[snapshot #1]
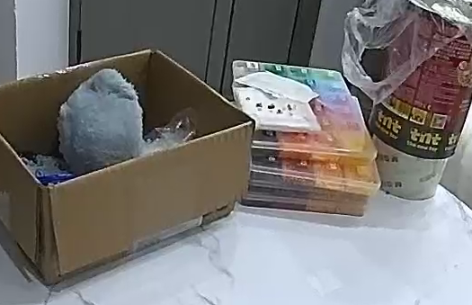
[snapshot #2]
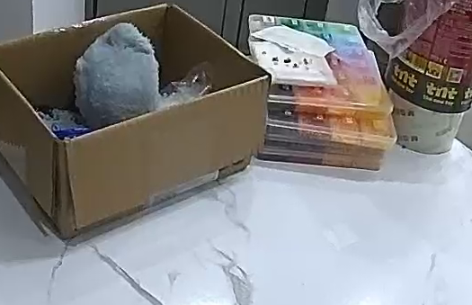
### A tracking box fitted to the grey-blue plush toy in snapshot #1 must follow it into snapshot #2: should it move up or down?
up

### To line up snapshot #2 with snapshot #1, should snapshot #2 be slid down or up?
down

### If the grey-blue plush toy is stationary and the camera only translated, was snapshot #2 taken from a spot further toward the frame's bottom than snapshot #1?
yes

